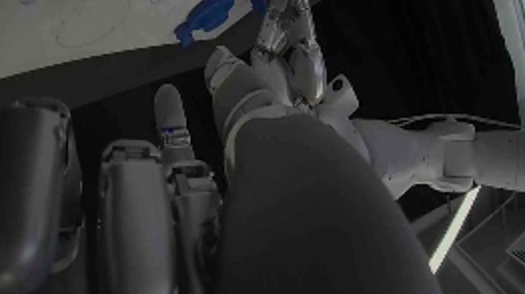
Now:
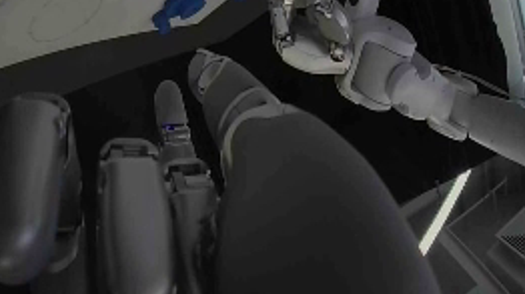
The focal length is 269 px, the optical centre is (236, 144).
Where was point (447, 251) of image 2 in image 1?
[457, 268]
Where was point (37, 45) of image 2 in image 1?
[61, 50]
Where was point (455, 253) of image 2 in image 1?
[465, 269]
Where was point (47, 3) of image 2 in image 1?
[76, 6]
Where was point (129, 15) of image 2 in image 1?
[154, 25]
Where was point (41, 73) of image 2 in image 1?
[61, 81]
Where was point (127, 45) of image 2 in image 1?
[147, 57]
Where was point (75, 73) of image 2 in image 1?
[94, 83]
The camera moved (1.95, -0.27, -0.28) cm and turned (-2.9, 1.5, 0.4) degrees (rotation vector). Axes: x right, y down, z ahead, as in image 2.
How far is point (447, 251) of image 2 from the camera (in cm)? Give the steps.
Same point in image 1: (457, 268)
Lens distortion: too large to triangulate
Estimated depth ≈ 176.5 cm
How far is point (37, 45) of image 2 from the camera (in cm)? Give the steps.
Same point in image 1: (61, 50)
Lens distortion: too large to triangulate
Estimated depth ≈ 18.4 cm
